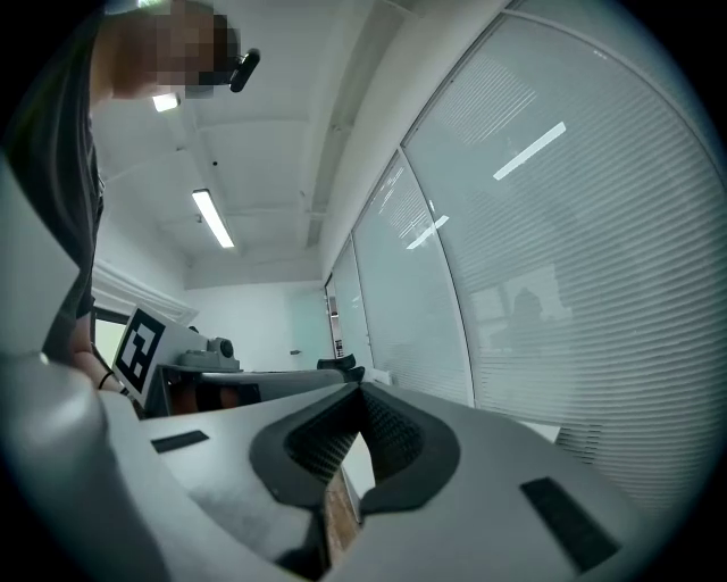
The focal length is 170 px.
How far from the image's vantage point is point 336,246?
242.1 centimetres

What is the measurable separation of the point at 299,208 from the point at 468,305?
2.862m

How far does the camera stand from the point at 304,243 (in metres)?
3.600

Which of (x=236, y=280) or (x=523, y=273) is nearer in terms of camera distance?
(x=523, y=273)

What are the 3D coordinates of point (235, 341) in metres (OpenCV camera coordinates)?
(-2.371, 0.866, 2.690)

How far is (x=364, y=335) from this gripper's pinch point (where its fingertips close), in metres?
1.669

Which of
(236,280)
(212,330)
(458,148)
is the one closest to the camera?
(458,148)

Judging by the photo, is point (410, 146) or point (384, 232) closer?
point (410, 146)

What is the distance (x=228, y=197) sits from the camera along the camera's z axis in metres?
1.964

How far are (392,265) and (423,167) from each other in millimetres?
656

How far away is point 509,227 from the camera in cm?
47.8

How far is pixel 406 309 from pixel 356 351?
1.148 m

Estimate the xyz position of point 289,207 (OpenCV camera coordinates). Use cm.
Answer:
(-126.2, -147.1, 258.0)

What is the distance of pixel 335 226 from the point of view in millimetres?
2409

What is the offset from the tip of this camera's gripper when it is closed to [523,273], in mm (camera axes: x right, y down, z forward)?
(544, -125, 350)

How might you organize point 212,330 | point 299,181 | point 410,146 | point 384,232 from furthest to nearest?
1. point 212,330
2. point 299,181
3. point 384,232
4. point 410,146

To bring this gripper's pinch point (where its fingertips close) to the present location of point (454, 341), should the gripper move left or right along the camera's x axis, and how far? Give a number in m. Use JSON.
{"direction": "right", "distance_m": 0.436}

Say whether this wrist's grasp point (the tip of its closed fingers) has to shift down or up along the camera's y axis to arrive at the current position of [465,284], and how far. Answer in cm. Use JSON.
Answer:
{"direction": "up", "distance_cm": 9.7}

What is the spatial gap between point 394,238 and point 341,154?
69.46 inches

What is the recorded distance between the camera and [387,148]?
1063 mm

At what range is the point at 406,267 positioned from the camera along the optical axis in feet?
3.495

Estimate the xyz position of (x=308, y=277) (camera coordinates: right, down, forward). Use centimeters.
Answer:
(-119.0, -35.9, 356.5)

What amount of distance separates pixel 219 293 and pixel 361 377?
3200 mm

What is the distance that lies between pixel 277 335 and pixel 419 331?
2883mm

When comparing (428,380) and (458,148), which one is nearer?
(458,148)

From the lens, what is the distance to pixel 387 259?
4.107ft

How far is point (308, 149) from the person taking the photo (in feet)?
5.391
